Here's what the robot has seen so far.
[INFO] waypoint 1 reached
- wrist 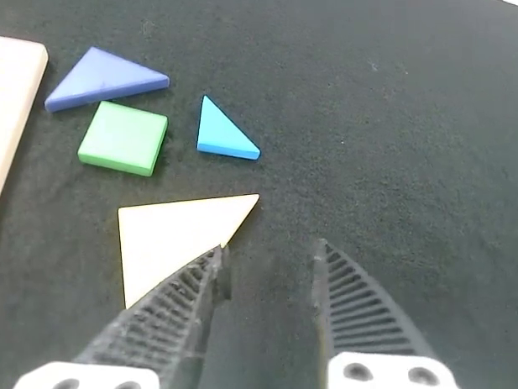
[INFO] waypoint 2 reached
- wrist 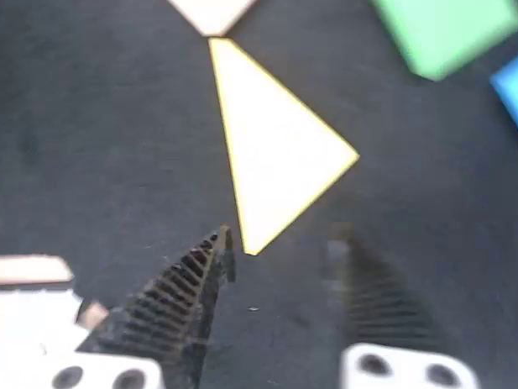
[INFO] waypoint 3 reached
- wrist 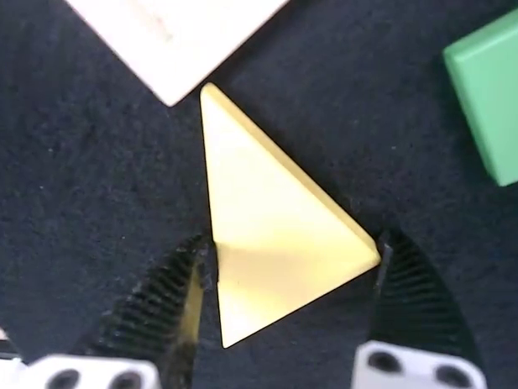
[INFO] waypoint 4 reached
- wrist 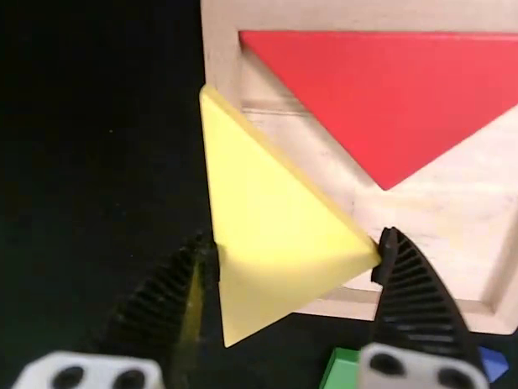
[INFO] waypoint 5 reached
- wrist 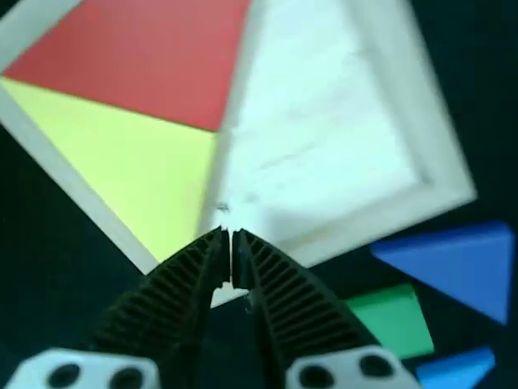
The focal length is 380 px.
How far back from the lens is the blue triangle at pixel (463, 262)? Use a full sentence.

The blue triangle at pixel (463, 262) appears at a camera distance of 15.0 centimetres.

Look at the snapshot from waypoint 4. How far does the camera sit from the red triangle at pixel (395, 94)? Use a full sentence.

Measured from the camera, the red triangle at pixel (395, 94) is 12.4 centimetres away.

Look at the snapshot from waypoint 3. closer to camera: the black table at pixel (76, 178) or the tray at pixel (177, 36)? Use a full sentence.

Depth-wise, of the black table at pixel (76, 178) and the tray at pixel (177, 36), the nearer is the tray.

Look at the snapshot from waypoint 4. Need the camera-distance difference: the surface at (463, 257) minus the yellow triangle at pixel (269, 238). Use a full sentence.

The surface at (463, 257) is farther from the camera than the yellow triangle at pixel (269, 238) by 4.6 centimetres.

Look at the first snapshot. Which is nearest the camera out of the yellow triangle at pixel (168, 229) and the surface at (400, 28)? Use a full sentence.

Weighing the yellow triangle at pixel (168, 229) against the surface at (400, 28) for camera distance, the nearer is the yellow triangle at pixel (168, 229).

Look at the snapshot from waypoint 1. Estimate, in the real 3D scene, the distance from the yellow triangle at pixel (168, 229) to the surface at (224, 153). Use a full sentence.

The 3D distance between the yellow triangle at pixel (168, 229) and the surface at (224, 153) comes to 5.2 centimetres.

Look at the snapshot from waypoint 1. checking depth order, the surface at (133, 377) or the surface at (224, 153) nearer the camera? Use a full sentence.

Comparing the surface at (133, 377) and the surface at (224, 153), the smaller distance from the camera belongs to the surface at (133, 377).

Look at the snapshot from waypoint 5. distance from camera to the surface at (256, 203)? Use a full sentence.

The distance from the camera to the surface at (256, 203) is 14.6 centimetres.

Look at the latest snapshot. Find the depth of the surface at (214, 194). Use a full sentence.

The surface at (214, 194) is at a depth of 14.3 centimetres.

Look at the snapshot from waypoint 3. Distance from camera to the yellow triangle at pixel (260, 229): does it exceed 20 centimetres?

no

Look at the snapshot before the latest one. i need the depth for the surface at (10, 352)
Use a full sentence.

From where the picture was taken, the surface at (10, 352) is about 21.8 centimetres away.

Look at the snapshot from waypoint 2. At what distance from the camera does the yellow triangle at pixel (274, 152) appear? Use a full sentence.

The yellow triangle at pixel (274, 152) is at a depth of 17.2 centimetres.

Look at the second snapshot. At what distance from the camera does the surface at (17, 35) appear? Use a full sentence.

Seen from the camera, the surface at (17, 35) lies at a depth of 14.7 centimetres.

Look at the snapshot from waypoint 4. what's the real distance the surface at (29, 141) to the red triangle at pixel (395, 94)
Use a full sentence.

The distance of the surface at (29, 141) from the red triangle at pixel (395, 94) is about 13.4 centimetres.

